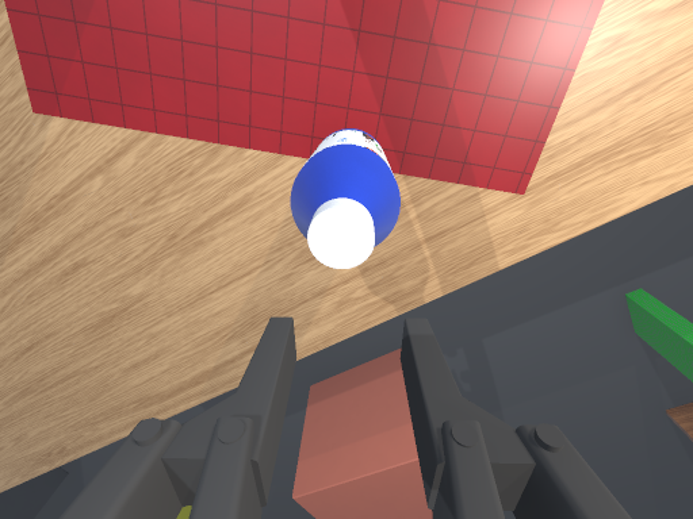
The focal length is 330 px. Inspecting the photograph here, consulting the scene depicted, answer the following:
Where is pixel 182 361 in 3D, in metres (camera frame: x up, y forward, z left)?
(-0.126, 0.402, 0.203)

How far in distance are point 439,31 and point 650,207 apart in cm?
143.4

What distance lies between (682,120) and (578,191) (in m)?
0.09

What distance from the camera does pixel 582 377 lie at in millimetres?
1601

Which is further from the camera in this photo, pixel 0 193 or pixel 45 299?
pixel 45 299

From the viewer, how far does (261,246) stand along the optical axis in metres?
0.33

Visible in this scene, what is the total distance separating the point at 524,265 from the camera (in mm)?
1335

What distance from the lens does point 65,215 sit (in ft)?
1.05

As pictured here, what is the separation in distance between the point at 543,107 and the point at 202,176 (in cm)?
29.5

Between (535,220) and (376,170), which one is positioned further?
(535,220)

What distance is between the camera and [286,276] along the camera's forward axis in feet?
1.12

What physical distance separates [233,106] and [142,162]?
101 millimetres

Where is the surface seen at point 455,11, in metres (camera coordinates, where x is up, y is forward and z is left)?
(0.180, 0.236, -0.079)

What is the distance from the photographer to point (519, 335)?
149.8 centimetres

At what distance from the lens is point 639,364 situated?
155.1cm

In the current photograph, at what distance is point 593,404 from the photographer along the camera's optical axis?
5.520 feet

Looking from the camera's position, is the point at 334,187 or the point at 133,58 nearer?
the point at 334,187
